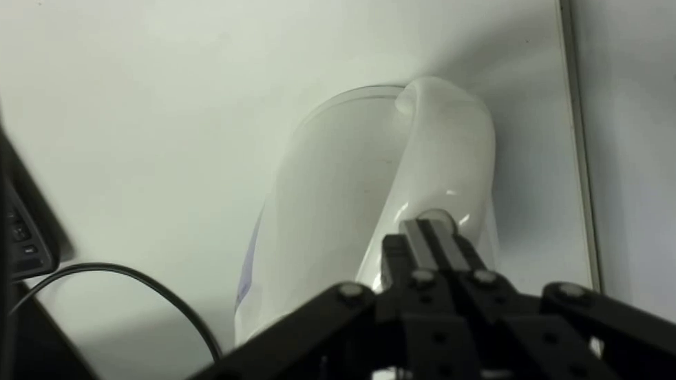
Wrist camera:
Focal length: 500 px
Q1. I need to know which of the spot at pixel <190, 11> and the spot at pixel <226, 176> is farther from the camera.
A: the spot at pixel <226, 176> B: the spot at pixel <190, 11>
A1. A

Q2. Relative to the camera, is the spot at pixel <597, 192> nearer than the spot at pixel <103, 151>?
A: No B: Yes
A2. B

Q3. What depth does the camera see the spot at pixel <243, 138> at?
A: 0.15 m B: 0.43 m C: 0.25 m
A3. B

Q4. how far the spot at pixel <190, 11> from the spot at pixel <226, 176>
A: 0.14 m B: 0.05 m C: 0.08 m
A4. A

